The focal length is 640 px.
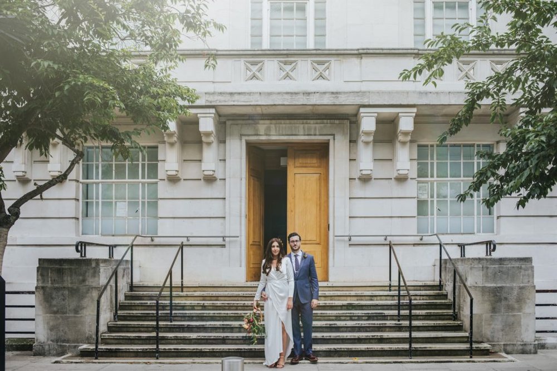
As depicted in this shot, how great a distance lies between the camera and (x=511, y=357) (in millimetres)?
10906

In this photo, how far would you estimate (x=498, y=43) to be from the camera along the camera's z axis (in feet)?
34.0

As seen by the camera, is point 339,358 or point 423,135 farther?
point 423,135

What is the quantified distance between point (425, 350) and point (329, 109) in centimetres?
556

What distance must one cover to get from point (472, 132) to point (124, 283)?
27.0ft

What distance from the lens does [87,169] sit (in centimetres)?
1470

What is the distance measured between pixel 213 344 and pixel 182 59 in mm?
5098

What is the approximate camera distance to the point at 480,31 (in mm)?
10711

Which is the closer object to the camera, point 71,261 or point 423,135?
point 71,261

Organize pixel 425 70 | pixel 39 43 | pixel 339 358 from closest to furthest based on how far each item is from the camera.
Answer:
pixel 39 43, pixel 339 358, pixel 425 70

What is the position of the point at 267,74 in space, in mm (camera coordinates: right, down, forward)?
(-235, -2407, 13812)

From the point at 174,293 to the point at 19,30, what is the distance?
6.32 m

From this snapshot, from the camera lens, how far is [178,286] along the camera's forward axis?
13.6 m

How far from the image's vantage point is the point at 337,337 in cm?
1112

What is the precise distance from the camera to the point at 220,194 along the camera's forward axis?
1434 cm

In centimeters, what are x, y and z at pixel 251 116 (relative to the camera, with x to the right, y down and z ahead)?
(-60, -154, 1428)

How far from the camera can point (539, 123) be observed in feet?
29.1

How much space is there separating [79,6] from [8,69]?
133 cm

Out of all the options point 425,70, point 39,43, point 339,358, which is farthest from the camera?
point 425,70

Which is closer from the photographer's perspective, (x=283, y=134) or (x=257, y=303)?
(x=257, y=303)

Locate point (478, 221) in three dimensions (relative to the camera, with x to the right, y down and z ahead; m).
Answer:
(4.53, 0.82, 14.45)

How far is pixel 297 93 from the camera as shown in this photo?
13453 mm

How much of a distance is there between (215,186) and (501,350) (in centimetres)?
681
